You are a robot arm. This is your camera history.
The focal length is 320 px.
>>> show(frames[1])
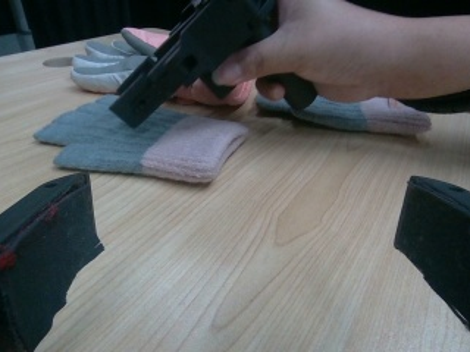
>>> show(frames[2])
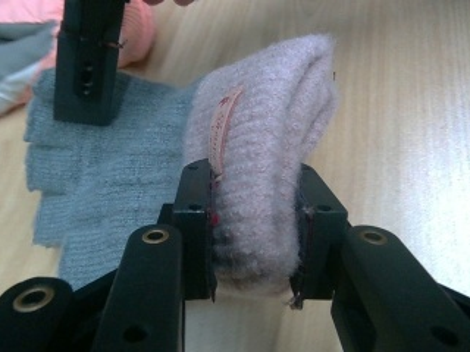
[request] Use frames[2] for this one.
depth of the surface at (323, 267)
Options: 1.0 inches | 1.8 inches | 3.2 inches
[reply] 3.2 inches
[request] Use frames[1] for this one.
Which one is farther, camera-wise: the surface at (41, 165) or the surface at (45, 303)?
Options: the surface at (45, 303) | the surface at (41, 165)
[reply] the surface at (41, 165)
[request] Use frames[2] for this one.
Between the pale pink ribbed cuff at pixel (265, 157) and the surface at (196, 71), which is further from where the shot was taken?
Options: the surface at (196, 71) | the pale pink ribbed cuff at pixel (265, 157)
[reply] the surface at (196, 71)
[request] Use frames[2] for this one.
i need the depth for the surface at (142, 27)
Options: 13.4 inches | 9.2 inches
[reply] 9.2 inches
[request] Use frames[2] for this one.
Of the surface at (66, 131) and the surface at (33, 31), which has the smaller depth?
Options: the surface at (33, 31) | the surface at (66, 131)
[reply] the surface at (66, 131)
